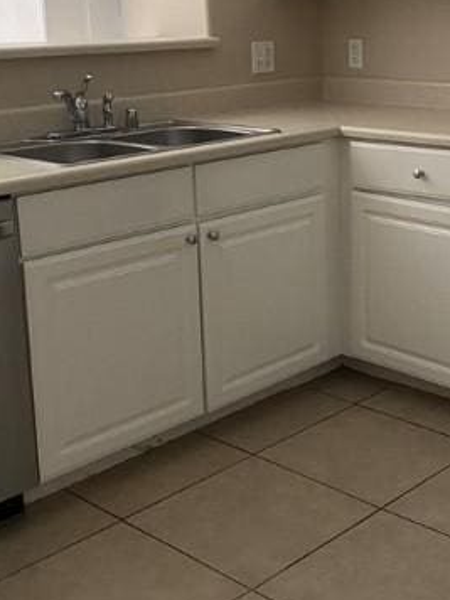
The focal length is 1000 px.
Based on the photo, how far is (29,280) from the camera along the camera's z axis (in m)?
2.38

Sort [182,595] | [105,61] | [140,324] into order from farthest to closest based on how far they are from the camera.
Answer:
1. [105,61]
2. [140,324]
3. [182,595]

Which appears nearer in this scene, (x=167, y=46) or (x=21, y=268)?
(x=21, y=268)

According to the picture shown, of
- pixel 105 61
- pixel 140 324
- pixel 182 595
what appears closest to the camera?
pixel 182 595

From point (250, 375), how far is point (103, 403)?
0.53 metres

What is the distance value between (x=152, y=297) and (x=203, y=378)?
0.32m

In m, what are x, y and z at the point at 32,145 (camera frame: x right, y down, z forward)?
(-0.54, -0.44, 2.87)

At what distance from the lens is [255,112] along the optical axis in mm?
3467

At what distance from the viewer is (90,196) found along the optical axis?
2.46 metres

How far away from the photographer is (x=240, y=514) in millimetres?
2507

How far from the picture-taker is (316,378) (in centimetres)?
330

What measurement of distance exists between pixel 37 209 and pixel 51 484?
0.72m

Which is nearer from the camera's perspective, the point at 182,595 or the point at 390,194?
the point at 182,595

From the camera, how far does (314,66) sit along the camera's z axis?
12.3 ft

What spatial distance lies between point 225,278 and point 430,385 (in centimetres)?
76

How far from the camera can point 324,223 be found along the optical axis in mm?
3079

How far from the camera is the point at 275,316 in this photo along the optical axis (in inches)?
118

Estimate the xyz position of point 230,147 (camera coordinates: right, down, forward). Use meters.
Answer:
(0.01, -0.42, 2.73)

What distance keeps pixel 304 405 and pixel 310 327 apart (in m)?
0.24

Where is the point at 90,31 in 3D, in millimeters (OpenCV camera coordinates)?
(-523, -1047, 3905)

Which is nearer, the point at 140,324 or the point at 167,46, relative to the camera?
the point at 140,324

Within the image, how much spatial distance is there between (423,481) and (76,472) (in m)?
0.89

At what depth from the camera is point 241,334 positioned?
2915 millimetres
